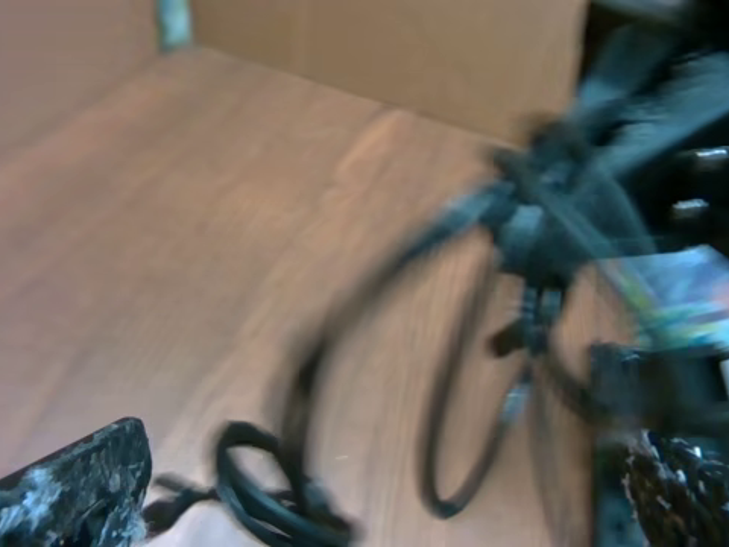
The distance between the lens and point (350, 486) is 41.8 centimetres.
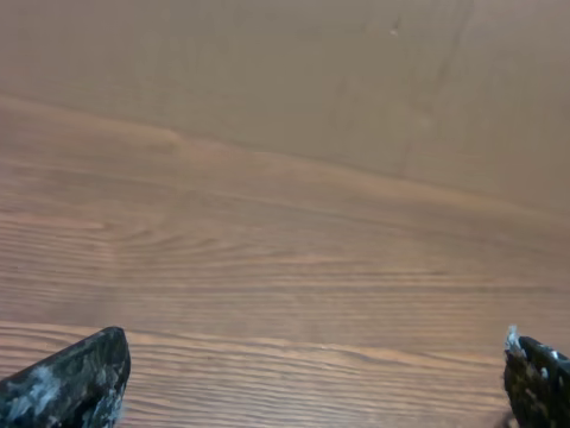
The distance between the lens and point (403, 348) is 33.0 centimetres.
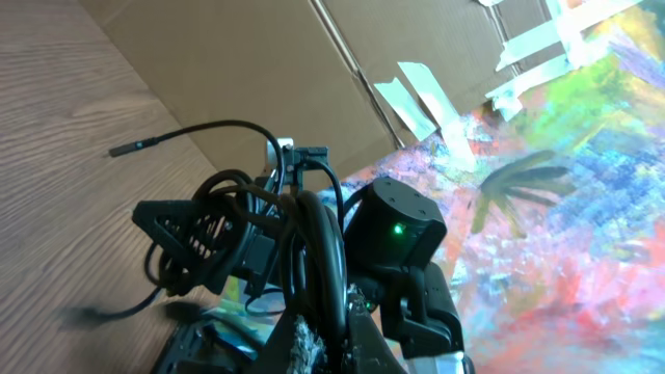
The distance between the lens and point (562, 198) is 88.9 centimetres.
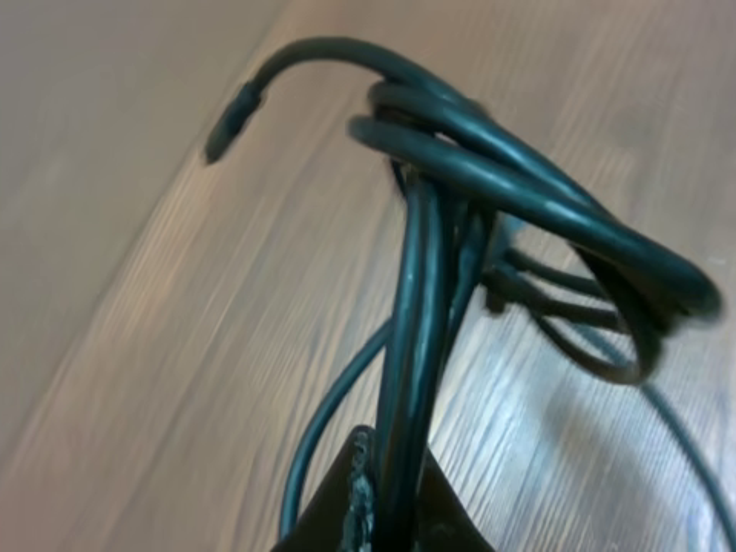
The distance between the lens and point (178, 151) is 56.1 centimetres.
